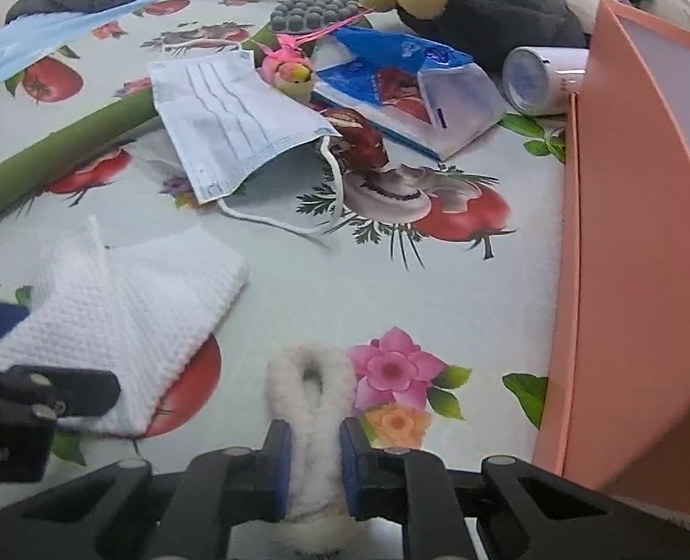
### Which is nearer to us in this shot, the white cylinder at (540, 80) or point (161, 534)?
point (161, 534)

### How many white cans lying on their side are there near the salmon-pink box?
One

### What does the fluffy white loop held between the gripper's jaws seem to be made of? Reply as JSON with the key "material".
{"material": "soft fuzzy fabric"}

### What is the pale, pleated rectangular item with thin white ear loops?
A disposable face mask

